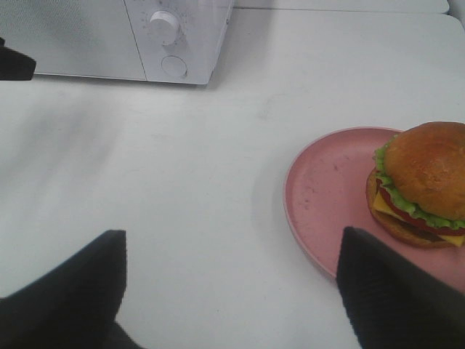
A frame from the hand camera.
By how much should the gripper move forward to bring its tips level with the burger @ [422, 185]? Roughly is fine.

~0.17m.

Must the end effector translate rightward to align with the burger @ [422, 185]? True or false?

True.

